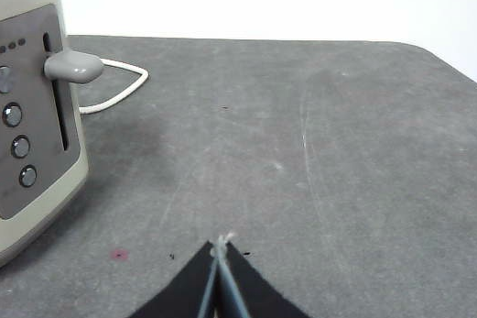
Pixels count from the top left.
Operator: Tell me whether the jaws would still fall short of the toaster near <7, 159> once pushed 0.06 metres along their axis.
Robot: Yes.
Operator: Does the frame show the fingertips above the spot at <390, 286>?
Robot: Yes.
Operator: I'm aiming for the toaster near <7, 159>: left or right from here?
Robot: Left.
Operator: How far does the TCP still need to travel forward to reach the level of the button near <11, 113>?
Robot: ~11.1 centimetres.
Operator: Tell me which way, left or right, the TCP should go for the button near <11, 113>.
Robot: Left.
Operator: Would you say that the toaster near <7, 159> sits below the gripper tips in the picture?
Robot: No.
